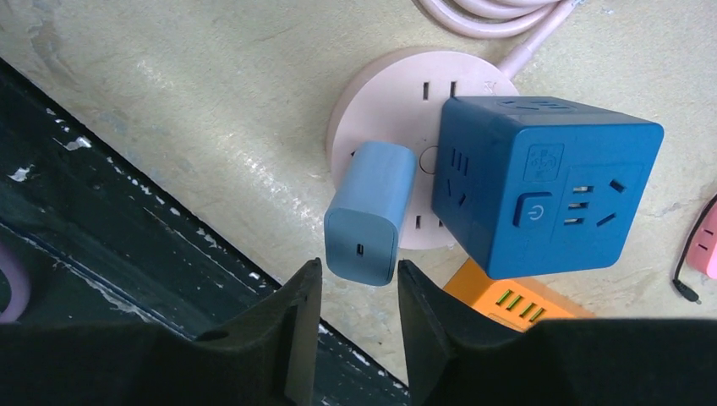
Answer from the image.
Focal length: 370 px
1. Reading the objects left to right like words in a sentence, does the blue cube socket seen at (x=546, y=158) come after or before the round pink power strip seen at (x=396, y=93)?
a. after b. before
a
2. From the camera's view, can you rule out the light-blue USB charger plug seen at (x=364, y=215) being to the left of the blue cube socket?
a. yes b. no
b
